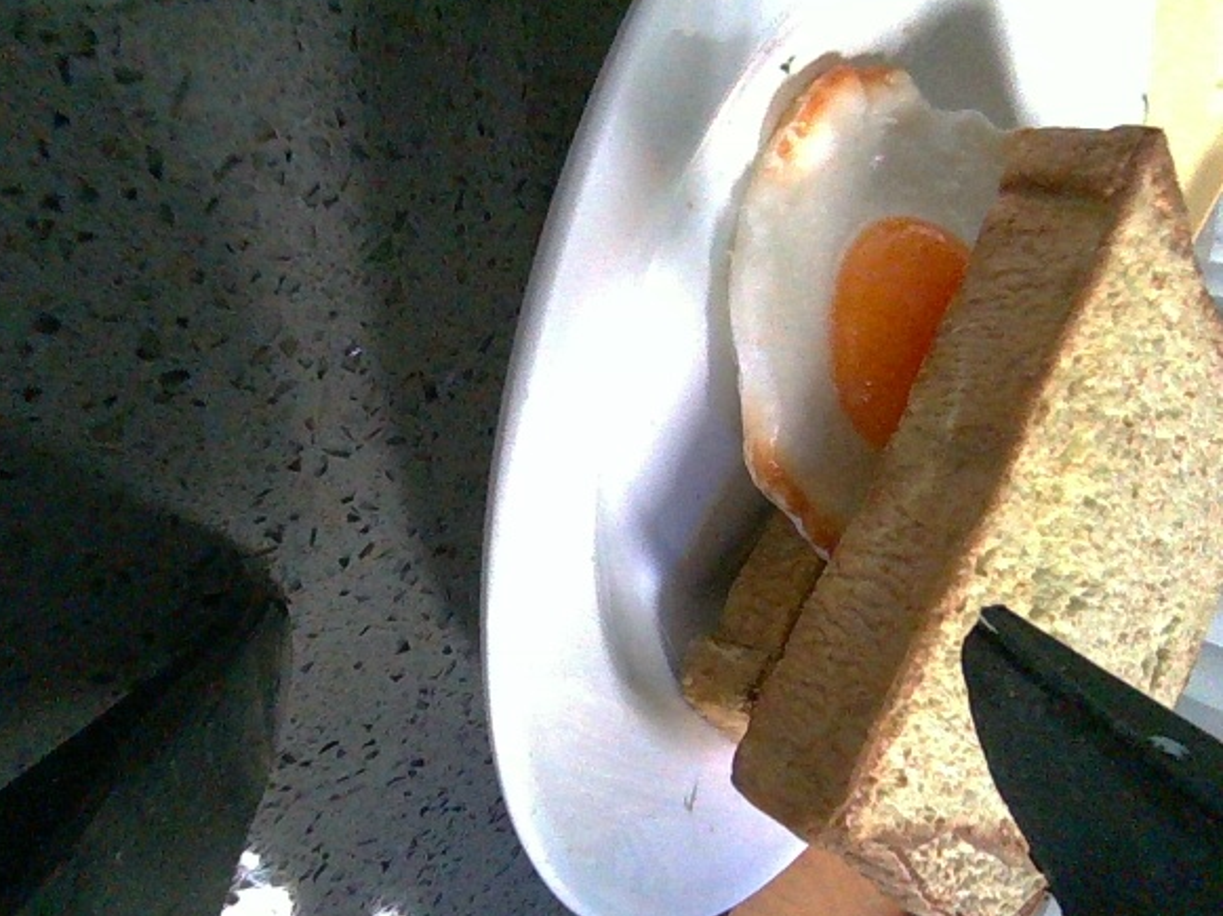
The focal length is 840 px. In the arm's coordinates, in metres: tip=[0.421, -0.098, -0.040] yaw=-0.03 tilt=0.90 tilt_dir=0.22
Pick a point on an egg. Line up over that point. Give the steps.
Egg: at (874, 186)
Going straight down, the gripper lands at: (448, 555)
Error right in the image ≈ 0.076 m
Error up in the image ≈ 0.051 m
Image right, in the arm's axes = (cos(yaw), sin(yaw)) = (cos(-0.03), sin(-0.03)) = (1.000, -0.030)
Image up, in the arm's axes = (-sin(yaw), cos(yaw)) = (0.030, 1.000)
Move = error right × image right + error up × image up = 0.076 × (1.000, -0.030) + 0.051 × (0.030, 1.000) = (0.078, 0.049) m
New position = tip + move = (0.421, -0.098) + (0.078, 0.049) = (0.499, -0.049) m
Distance to move = √(0.078² + 0.049²) = 0.092 m
Lined up before the move (within 0.02 m)? 0.092 ≥ 0.02, so no
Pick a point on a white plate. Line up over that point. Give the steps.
White plate: at (622, 498)
Going straight down, the gripper lands at: (448, 555)
Error right in the image ≈ 0.032 m
Error up in the image ≈ 0.002 m
Image right, in the arm's axes = (cos(yaw), sin(yaw)) = (cos(-0.03), sin(-0.03)) = (1.000, -0.030)
Image up, in the arm's axes = (-sin(yaw), cos(yaw)) = (0.030, 1.000)
Move = error right × image right + error up × image up = 0.032 × (1.000, -0.030) + 0.002 × (0.030, 1.000) = (0.032, 0.001) m
New position = tip + move = (0.421, -0.098) + (0.032, 0.001) = (0.453, -0.097) m
Distance to move = √(0.032² + 0.001²) = 0.032 m
Lined up before the move (within 0.02 m)? 0.032 ≥ 0.02, so no
